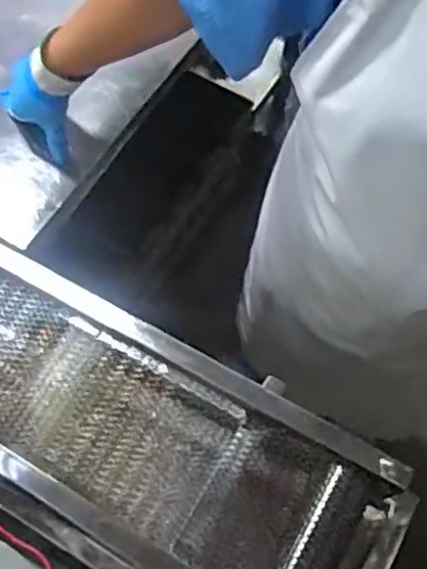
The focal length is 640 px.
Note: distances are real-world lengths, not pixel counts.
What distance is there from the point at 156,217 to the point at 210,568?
2.512 feet

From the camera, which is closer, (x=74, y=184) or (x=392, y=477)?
(x=392, y=477)

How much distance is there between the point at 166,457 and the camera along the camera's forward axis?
66.5 cm

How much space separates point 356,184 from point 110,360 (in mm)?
319

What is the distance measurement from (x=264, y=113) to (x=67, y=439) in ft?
4.75

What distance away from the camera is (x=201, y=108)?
1.29 meters

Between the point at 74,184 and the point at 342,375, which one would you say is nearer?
the point at 74,184

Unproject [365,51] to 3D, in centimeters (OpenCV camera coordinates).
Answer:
(11.8, -18.2, 54.3)

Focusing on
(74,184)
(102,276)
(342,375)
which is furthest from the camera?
(102,276)

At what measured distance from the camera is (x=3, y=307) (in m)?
0.74

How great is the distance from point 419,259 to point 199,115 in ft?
2.50

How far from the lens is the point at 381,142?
1.851 feet

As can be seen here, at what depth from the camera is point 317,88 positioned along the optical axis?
59.0 cm

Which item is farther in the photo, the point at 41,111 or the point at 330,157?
the point at 41,111

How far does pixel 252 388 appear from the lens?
709 millimetres

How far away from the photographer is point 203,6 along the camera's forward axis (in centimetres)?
63.6

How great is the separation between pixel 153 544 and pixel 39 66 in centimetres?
53.2

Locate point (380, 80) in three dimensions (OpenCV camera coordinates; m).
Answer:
(0.131, -0.159, 0.541)

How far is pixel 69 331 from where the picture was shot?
72.8 cm

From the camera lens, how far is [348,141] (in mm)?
584

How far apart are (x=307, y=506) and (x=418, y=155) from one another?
360mm

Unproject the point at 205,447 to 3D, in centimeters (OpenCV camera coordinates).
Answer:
(-0.9, 17.7, 67.7)

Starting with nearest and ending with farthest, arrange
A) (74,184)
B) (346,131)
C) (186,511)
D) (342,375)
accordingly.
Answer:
(346,131), (186,511), (74,184), (342,375)
